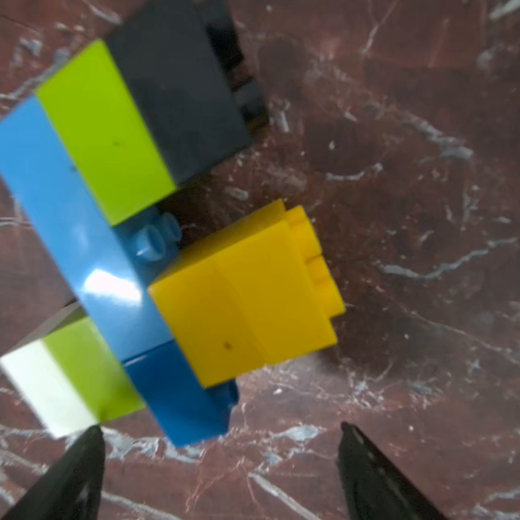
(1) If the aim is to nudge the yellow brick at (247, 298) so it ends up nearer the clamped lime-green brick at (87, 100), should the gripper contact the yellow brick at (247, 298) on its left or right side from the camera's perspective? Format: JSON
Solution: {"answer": "right"}
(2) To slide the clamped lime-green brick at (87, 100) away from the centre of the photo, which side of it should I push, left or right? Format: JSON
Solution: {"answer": "right"}
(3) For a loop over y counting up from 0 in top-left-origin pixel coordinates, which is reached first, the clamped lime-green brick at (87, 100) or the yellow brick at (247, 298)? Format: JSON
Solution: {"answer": "the clamped lime-green brick"}
